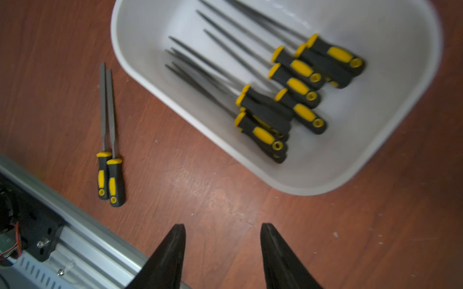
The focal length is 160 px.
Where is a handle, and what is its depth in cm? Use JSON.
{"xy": [114, 163], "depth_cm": 21.5}
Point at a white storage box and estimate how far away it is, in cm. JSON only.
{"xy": [391, 31], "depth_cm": 13.0}
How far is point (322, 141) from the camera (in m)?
0.18
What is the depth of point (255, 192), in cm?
20.3
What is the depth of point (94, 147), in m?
0.23
